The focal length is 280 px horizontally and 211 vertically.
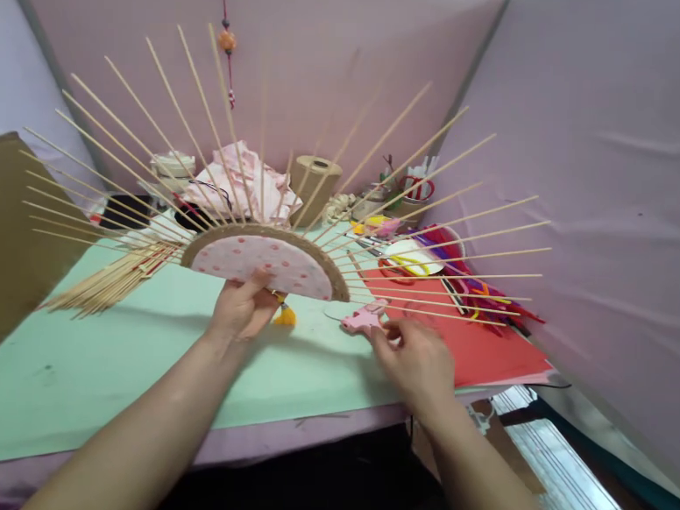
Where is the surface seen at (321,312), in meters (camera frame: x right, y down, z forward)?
(-0.031, 0.126, 0.450)

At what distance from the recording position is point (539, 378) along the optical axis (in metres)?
0.426

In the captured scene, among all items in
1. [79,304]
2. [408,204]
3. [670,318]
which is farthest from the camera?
[408,204]

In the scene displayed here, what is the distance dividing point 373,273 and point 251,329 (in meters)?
0.307

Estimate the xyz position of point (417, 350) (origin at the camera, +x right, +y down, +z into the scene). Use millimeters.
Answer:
(83, 138, 304)

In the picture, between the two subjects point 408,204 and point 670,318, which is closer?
point 670,318

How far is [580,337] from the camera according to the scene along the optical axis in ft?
1.344

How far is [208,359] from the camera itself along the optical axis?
0.281 metres

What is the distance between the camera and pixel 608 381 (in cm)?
38.6

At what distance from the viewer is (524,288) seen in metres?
0.483

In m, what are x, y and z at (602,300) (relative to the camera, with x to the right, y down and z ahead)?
(0.349, 0.081, 0.384)

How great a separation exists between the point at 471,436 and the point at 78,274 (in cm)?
61.1

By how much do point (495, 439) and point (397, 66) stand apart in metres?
1.331

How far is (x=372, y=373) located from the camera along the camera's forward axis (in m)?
0.372

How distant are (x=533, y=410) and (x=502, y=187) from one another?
809 mm

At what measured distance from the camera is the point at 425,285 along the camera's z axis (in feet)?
1.851

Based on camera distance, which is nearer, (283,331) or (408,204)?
(283,331)

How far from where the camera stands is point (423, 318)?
47.8 centimetres

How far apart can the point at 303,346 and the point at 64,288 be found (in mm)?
382

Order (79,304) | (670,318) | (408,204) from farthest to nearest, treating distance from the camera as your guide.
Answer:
(408,204), (79,304), (670,318)

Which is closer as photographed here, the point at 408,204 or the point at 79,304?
the point at 79,304

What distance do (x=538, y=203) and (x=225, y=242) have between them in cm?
48.8

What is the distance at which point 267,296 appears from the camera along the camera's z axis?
35.4cm
